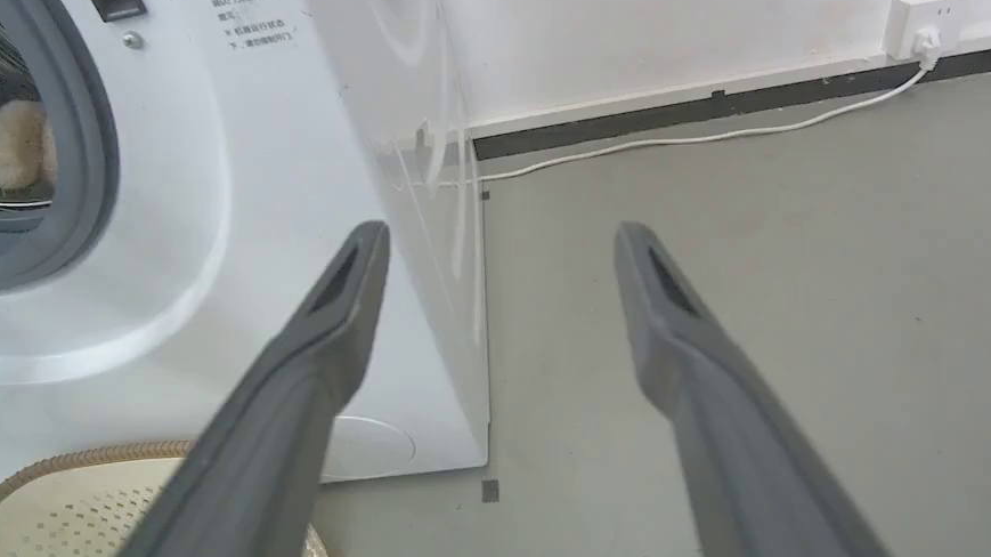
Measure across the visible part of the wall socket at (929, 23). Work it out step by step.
Real span ≈ 11.0 cm
Edges: (887, 15), (962, 30)
Apparent span = √((962 - 887)² + (30 - 15)²) = 76 px
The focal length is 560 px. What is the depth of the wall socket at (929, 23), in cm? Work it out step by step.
Distance from the camera = focal length · real span / apparent span = 560 · 11.0 / 76 = 81.1 cm
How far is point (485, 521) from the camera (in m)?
0.510
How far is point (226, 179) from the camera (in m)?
0.305
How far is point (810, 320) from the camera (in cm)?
60.2
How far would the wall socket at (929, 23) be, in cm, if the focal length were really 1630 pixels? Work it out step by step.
Distance from the camera = focal length · real span / apparent span = 1630 · 11.0 / 76 = 235.9 cm
